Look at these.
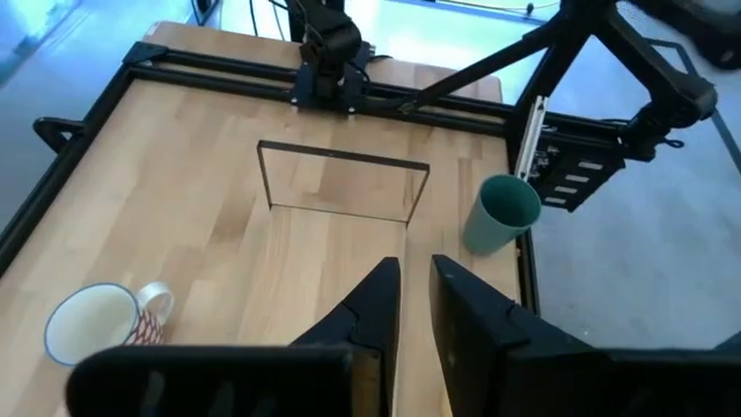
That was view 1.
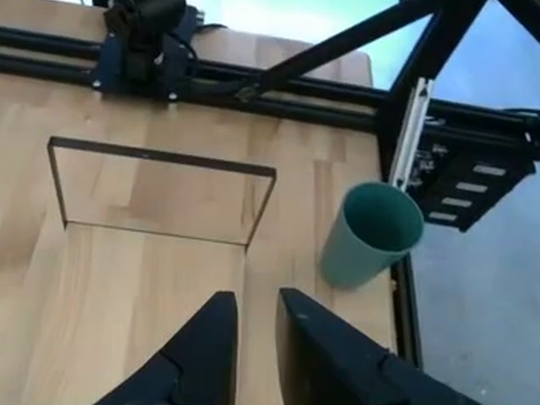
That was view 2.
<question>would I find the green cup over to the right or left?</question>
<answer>Right.</answer>
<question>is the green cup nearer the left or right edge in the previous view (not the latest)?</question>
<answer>Right.</answer>
